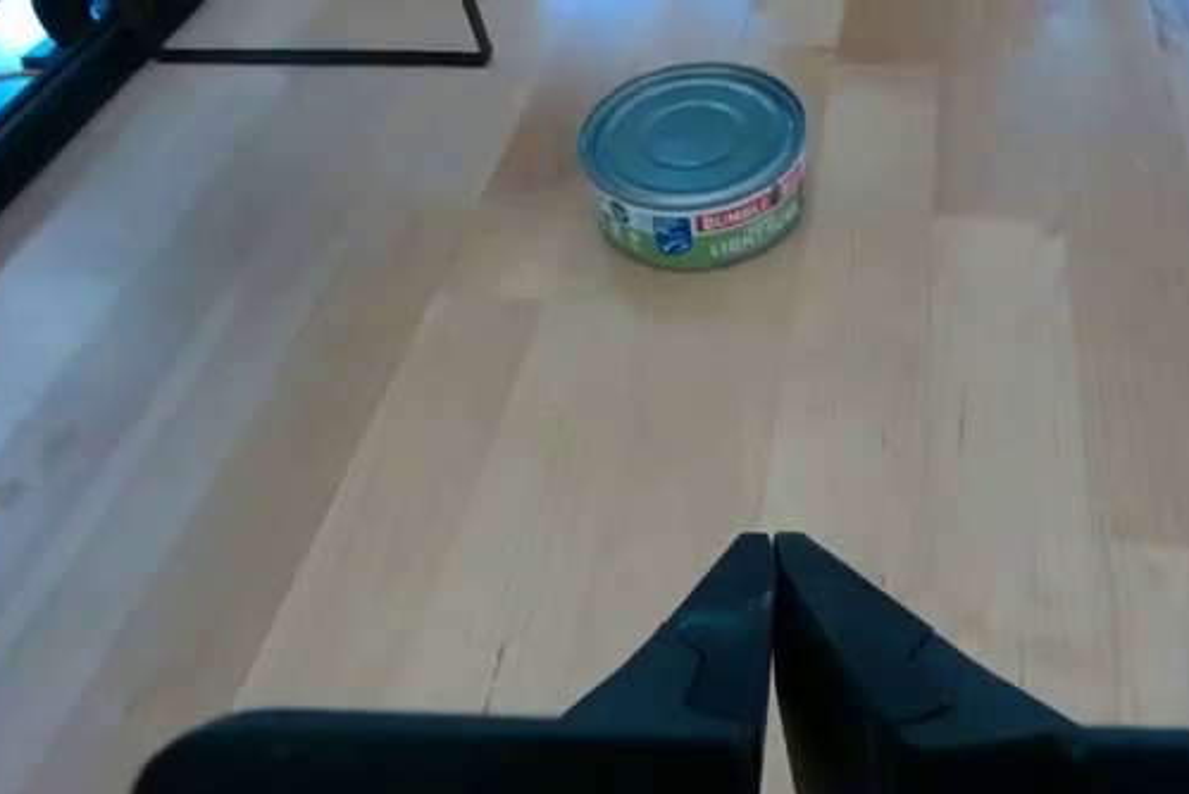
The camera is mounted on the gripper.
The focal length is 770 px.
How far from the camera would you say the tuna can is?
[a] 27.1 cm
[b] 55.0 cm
a
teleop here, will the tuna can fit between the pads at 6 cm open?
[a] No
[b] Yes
a
